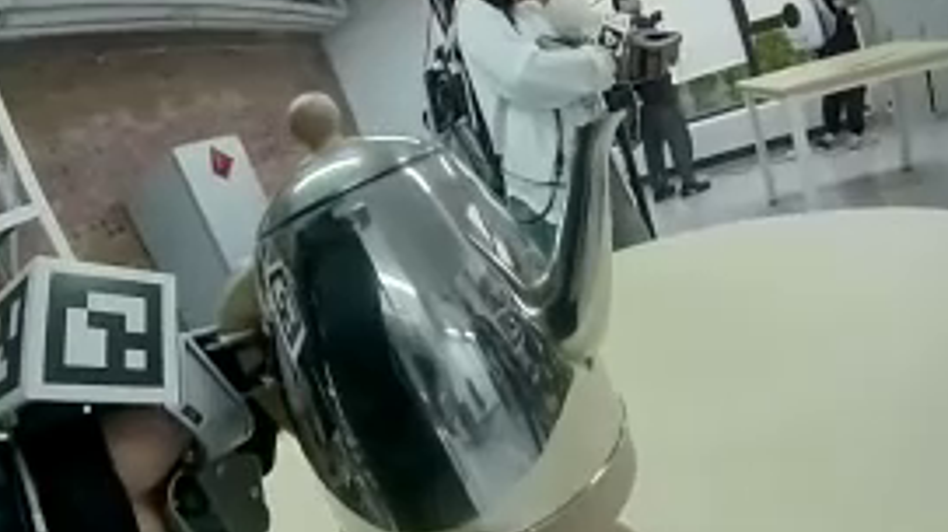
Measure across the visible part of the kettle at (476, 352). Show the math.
Physical size ≈ 13.3 cm
Endpoints: (275, 363), (596, 347)
Apparent size = √((596 − 275)² + (363 − 347)²) = 321 px
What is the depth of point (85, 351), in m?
0.197
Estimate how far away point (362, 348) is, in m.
0.195
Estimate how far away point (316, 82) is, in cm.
470.1
